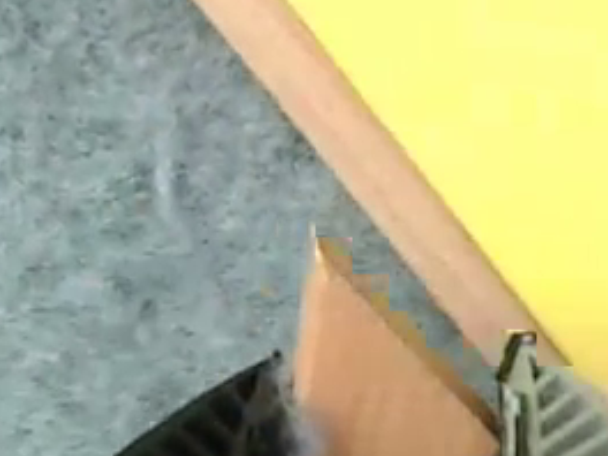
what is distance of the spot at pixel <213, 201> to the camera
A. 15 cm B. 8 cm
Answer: A. 15 cm
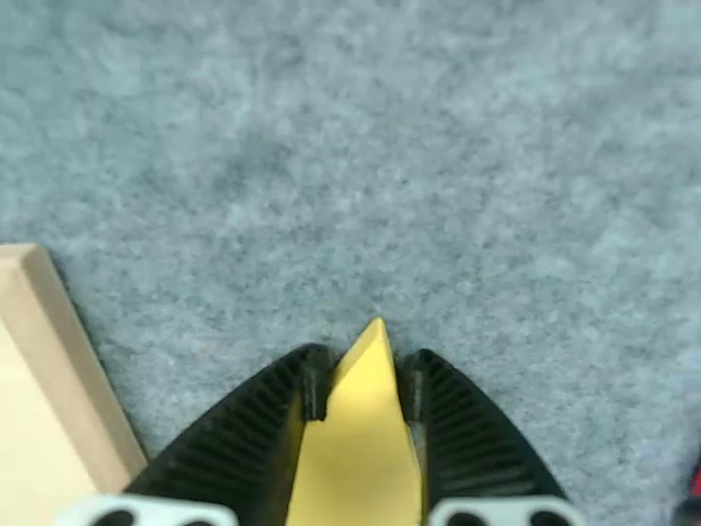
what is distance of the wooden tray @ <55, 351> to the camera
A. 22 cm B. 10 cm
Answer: B. 10 cm
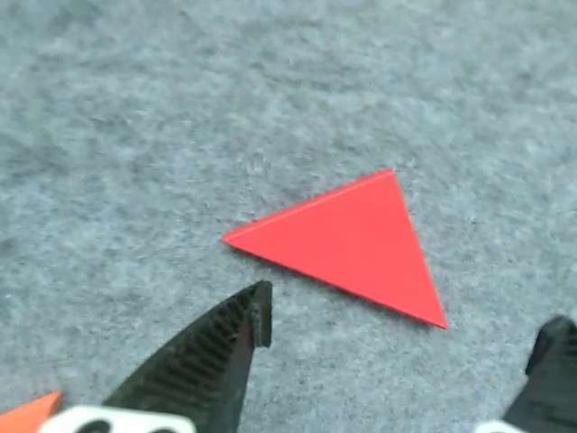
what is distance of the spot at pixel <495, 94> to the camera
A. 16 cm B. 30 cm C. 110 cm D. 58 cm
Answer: A. 16 cm
